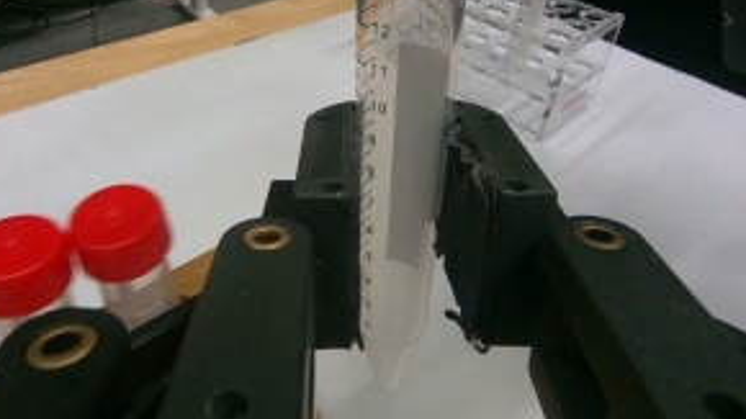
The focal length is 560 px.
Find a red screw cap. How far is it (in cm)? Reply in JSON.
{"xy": [122, 237], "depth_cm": 11.8}
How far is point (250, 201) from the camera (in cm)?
31.9
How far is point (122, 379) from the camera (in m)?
0.06
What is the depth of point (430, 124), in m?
0.08
